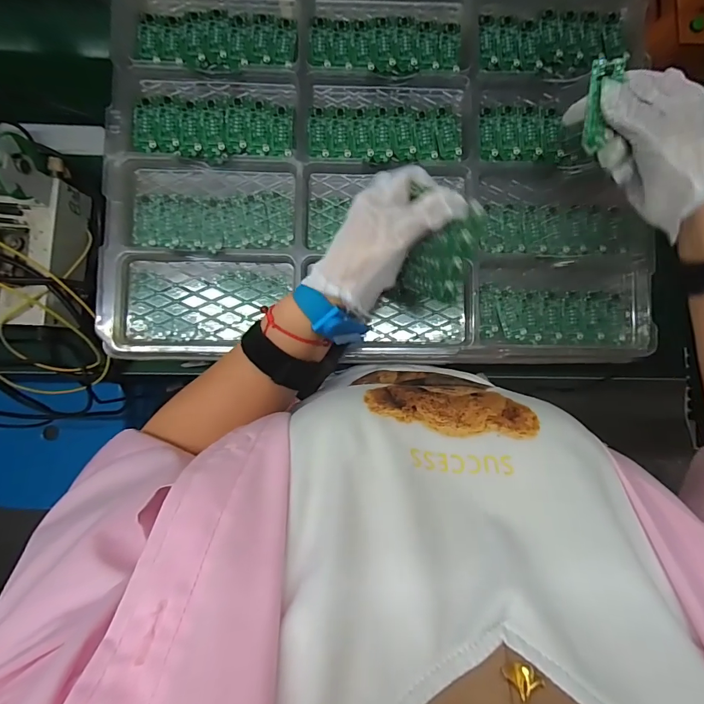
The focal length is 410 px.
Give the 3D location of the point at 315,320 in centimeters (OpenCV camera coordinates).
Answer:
(-2.5, -2.3, 28.7)

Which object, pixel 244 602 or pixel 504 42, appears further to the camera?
pixel 504 42

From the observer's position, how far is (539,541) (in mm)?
178

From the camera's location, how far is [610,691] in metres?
0.14

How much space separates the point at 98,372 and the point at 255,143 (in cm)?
36.7

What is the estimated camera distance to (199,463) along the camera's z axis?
0.20 meters

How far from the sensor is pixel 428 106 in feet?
1.36

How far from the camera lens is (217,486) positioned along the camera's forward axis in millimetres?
185

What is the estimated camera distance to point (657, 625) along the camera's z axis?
0.489 feet

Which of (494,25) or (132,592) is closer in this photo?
(132,592)

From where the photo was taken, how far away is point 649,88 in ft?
0.89

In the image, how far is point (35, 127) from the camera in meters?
0.59

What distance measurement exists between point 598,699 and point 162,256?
44.6 centimetres

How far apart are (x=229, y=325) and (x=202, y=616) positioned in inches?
12.28

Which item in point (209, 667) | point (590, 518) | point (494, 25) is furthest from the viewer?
point (494, 25)

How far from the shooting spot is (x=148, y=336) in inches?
16.92

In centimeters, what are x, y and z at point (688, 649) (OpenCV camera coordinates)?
(11.9, 10.4, 14.3)

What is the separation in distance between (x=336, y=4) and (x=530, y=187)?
289mm

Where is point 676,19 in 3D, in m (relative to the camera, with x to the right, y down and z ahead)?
(0.445, -0.455, 0.498)

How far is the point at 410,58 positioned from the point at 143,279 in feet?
1.20

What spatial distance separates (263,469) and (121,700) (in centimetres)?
8.7

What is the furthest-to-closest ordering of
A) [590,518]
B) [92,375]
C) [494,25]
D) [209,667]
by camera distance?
[92,375] → [494,25] → [590,518] → [209,667]

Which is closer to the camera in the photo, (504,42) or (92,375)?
(504,42)
